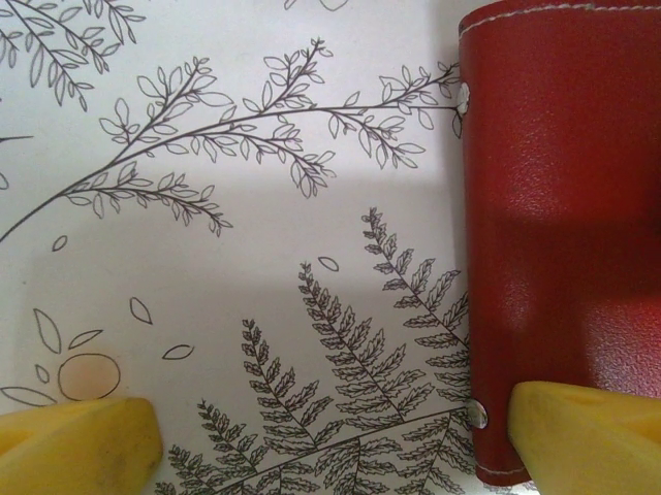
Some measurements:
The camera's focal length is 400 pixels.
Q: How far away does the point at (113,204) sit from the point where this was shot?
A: 8.7 centimetres
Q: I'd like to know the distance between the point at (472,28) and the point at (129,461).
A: 11.5 centimetres
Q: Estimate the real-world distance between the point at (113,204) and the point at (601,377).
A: 11.4 centimetres
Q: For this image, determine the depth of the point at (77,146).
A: 8.6 centimetres
